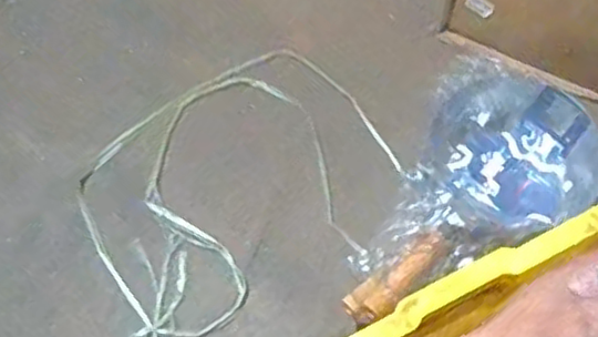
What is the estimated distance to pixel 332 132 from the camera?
111.6 cm

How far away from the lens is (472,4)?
3.657 ft

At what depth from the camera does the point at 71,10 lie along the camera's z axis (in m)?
1.327

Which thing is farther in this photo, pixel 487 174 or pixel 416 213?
pixel 487 174

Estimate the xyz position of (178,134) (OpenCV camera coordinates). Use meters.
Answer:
(-0.180, -0.050, 1.121)

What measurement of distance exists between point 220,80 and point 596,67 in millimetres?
562

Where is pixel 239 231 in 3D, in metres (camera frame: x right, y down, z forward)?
(-0.084, 0.090, 1.054)

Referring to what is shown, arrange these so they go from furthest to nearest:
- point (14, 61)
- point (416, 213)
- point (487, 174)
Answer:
point (14, 61)
point (487, 174)
point (416, 213)

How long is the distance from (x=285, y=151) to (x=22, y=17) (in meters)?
0.561

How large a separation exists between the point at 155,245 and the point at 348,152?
31.4cm

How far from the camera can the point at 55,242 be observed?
1079 mm

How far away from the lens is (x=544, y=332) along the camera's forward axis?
1.053 ft

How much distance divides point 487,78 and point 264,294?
1.367ft

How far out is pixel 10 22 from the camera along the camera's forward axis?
1319 millimetres

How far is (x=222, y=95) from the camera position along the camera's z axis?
1158 millimetres

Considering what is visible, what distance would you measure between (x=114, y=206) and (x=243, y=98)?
259 mm

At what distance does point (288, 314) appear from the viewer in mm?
991

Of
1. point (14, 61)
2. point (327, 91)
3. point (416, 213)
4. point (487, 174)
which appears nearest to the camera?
point (416, 213)

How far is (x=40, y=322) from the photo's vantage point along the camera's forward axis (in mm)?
1034

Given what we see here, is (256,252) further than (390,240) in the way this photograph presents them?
Yes

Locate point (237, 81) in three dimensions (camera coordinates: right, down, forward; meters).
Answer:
(-0.096, -0.135, 1.177)

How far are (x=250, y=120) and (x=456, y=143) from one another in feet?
1.018
